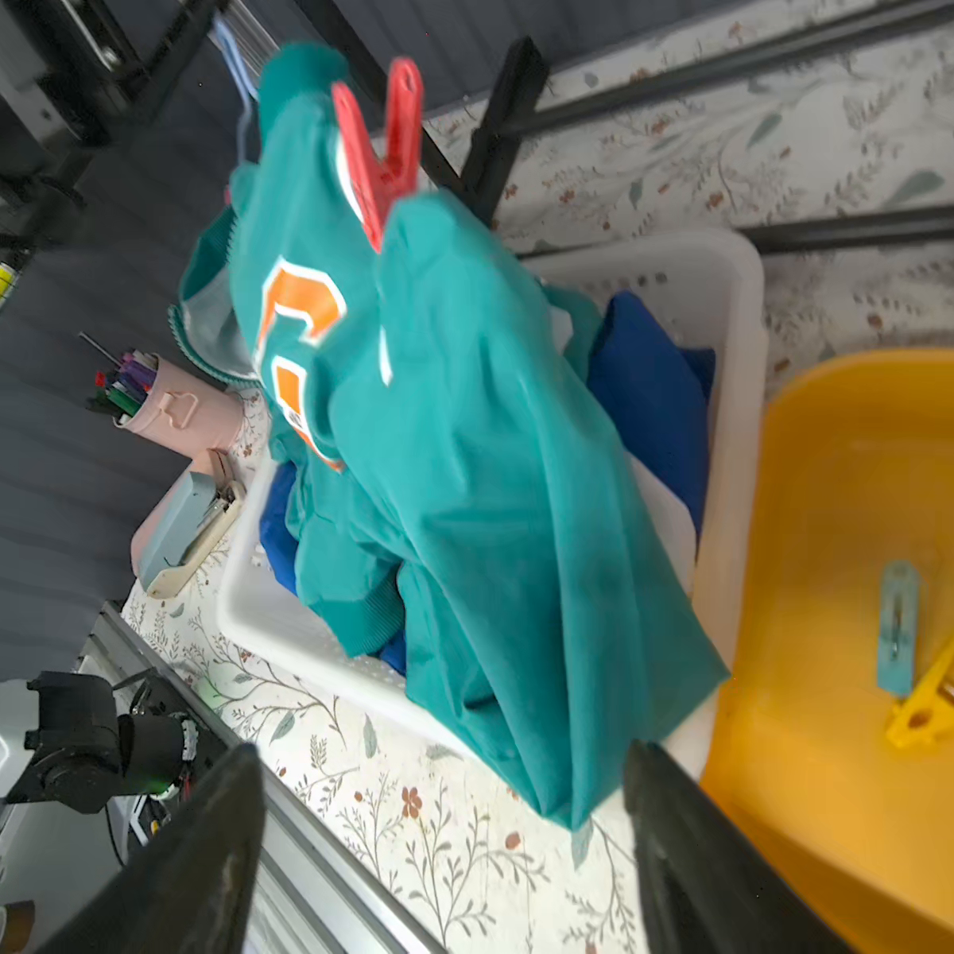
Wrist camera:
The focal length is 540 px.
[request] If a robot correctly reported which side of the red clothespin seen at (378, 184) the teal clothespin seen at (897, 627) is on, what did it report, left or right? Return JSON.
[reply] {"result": "right"}
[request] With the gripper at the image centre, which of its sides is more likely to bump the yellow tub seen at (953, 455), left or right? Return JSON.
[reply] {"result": "right"}
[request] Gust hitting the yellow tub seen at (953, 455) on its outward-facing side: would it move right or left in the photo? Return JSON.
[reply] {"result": "left"}
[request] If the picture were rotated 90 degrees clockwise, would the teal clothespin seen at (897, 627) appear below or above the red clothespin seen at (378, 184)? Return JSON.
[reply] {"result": "below"}
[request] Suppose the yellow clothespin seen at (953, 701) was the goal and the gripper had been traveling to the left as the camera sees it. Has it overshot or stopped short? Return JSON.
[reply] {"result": "overshot"}
